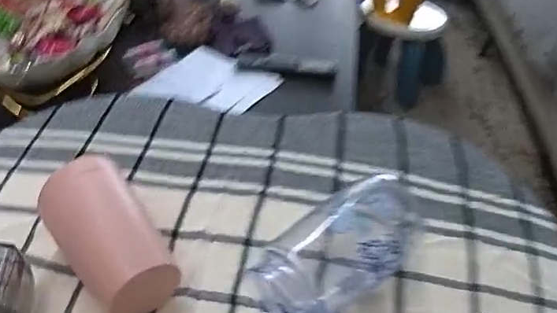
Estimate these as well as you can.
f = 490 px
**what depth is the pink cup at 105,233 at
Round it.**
0.31 metres

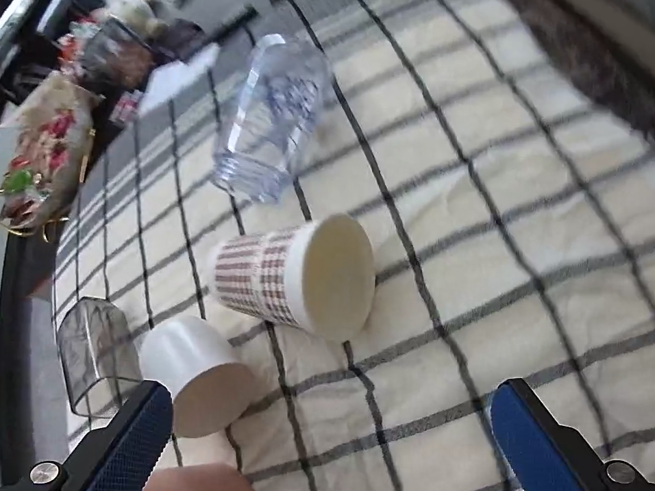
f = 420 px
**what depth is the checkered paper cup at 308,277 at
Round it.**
0.21 metres

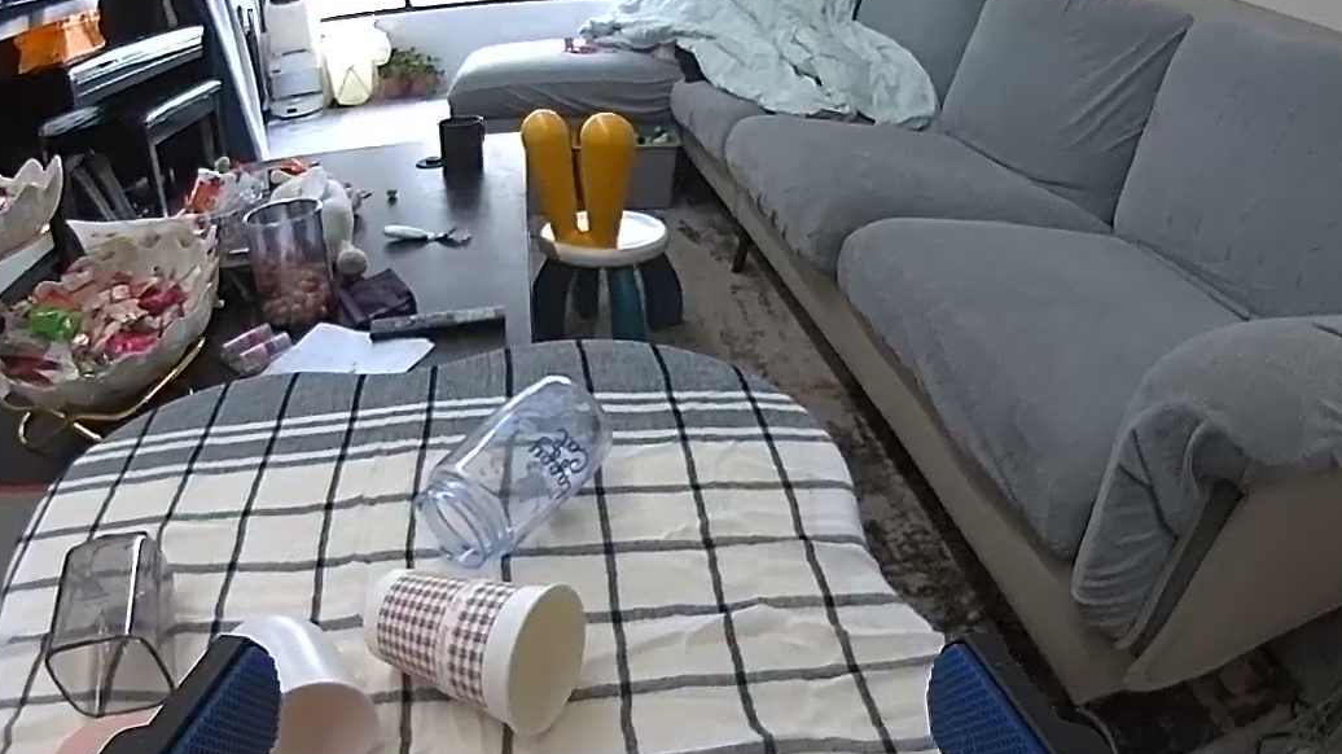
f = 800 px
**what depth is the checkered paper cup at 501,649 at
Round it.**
0.33 metres

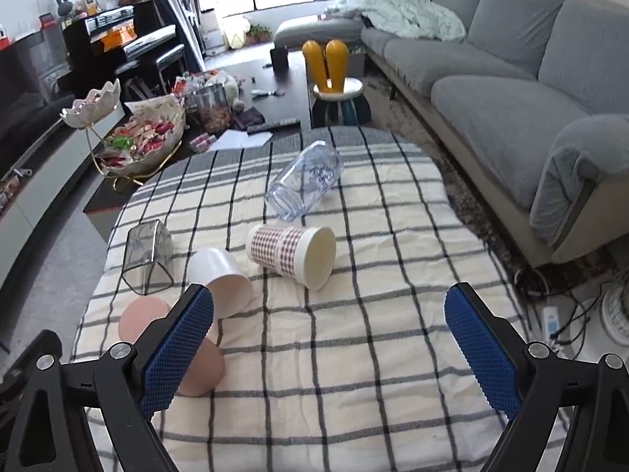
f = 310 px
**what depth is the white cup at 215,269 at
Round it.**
0.30 metres

